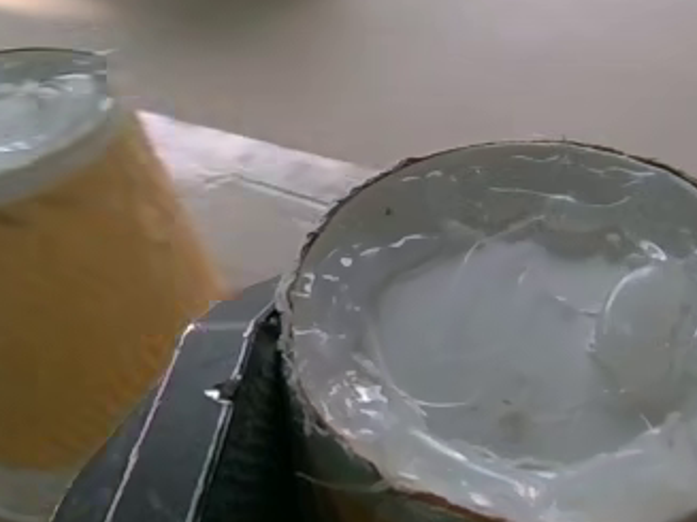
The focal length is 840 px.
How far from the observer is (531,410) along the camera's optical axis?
0.235ft

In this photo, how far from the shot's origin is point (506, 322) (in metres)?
0.08

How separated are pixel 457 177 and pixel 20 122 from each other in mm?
96

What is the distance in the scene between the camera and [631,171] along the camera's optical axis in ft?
0.29

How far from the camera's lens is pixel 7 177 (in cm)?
14.7

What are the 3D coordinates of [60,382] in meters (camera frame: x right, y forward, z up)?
(-0.053, 0.166, -0.022)

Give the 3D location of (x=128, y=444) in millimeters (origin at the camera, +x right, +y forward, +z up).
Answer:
(-17, 70, -14)

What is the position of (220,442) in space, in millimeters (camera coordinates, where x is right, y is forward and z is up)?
(-10, 68, -14)

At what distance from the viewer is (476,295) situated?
8.1 cm

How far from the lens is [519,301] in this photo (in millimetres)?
80

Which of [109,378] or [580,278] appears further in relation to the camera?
[109,378]

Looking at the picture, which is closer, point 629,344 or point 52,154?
point 629,344

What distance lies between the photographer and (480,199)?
0.292 feet

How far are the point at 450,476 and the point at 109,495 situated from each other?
0.03 m

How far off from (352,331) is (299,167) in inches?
7.91

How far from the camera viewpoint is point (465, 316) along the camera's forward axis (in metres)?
0.08

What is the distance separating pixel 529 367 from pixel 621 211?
2.2cm

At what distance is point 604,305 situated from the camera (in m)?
0.08

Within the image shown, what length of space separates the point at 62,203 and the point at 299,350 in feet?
0.30

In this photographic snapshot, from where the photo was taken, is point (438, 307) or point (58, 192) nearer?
point (438, 307)
